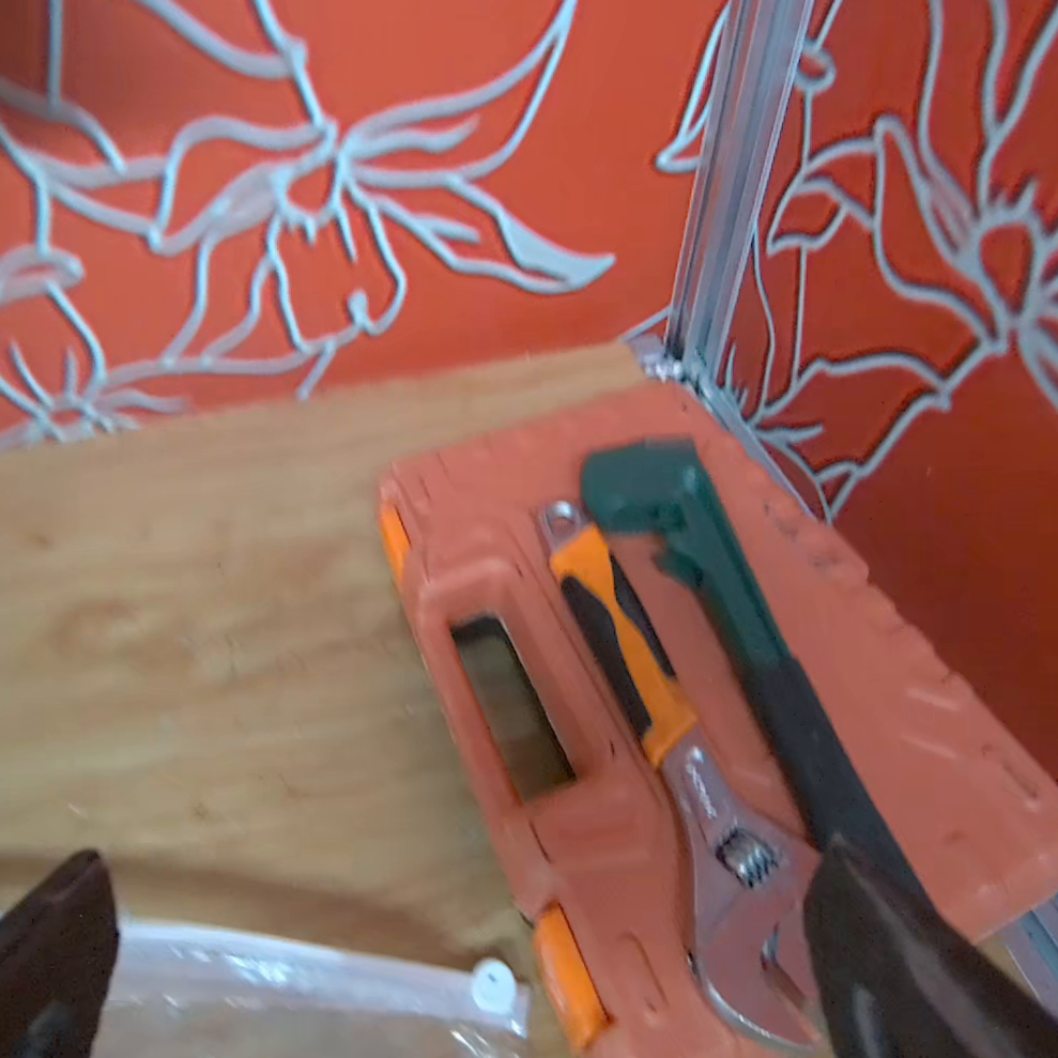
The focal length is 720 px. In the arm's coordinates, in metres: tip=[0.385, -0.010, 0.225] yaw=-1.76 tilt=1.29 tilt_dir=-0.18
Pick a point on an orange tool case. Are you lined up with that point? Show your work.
Orange tool case: pixel (940, 737)
Going straight down, the gripper lands: below the image
Gap right in the image ≈ 0.169 m
Gap up in the image ≈ 0.100 m
Image right, in the arm's axes = (cos(yaw), sin(yaw)) = (cos(-1.76), sin(-1.76)) = (-0.188, -0.982)
Image up, in the arm's axes = (-sin(yaw), cos(yaw)) = (0.982, -0.188)
Move = gap right × image right + gap up × image up = 0.169 × (-0.188, -0.982) + 0.100 × (0.982, -0.188) = (0.066, -0.185) m
New position = tip + move = (0.385, -0.010) + (0.066, -0.185) = (0.451, -0.195) m
Distance to move = √(0.066² + (-0.185)²) = 0.196 m
Lined up (within 0.02 m)? 0.196 ≥ 0.02, so no
